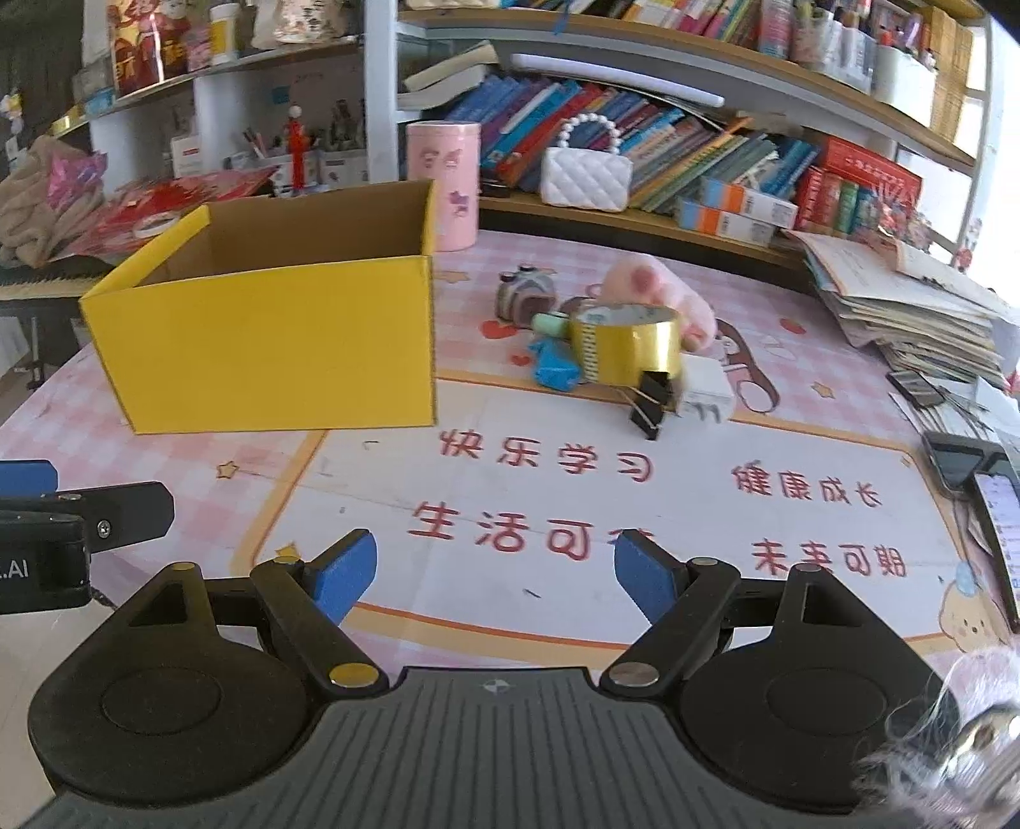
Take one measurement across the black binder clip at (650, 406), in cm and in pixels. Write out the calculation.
Real size ≈ 4.4 cm
Edges: (643, 433), (661, 371)
Apparent size = √((661 − 643)² + (433 − 371)²) = 65 px
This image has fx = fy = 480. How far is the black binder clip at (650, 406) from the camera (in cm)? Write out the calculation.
Distance from the camera = focal length × real size / apparent size = 480 × 4.4 / 65 = 32.5 cm
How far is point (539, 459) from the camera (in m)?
0.293
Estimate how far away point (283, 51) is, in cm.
53.5
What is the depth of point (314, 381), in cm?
27.8
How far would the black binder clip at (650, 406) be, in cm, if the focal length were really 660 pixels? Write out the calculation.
Distance from the camera = focal length × real size / apparent size = 660 × 4.4 / 65 = 44.7 cm
